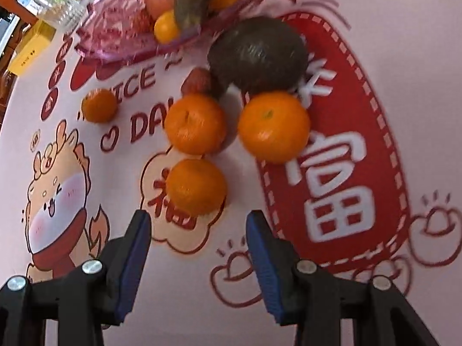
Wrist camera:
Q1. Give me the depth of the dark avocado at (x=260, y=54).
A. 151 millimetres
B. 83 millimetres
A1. A.

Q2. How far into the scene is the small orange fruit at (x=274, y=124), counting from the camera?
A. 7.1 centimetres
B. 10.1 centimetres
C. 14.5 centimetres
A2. C.

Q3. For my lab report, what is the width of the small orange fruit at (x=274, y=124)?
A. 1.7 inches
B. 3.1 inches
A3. A.

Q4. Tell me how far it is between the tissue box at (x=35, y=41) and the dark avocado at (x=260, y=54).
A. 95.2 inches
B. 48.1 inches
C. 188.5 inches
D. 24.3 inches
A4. D.

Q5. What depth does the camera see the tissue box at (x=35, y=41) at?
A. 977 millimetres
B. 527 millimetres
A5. B.

